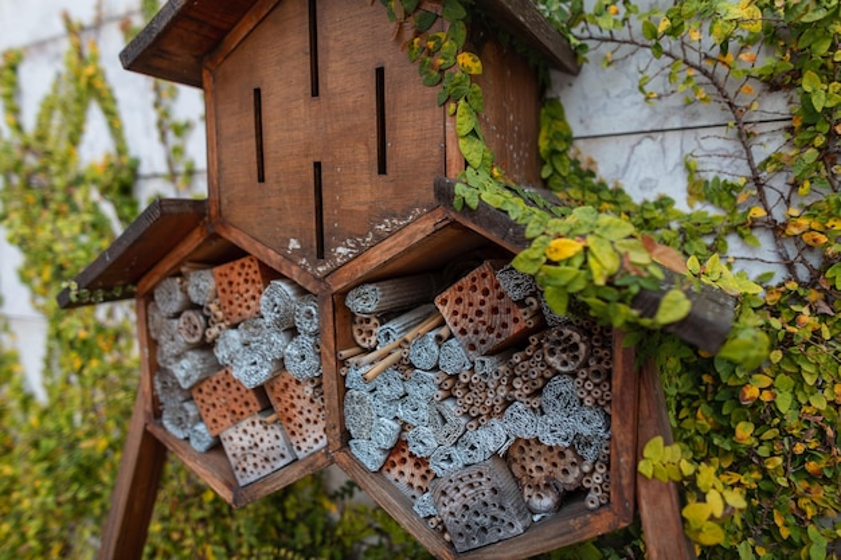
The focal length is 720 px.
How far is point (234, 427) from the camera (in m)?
1.192
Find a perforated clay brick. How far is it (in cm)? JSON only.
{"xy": [480, 312], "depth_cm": 94.8}
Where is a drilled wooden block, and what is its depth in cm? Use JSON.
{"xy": [480, 505], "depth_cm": 94.4}
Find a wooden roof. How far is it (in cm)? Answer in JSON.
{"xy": [136, 250], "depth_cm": 116.3}
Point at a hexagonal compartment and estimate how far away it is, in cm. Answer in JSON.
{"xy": [233, 368], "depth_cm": 113.3}
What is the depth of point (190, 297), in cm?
121.8
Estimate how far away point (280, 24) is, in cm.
102.6
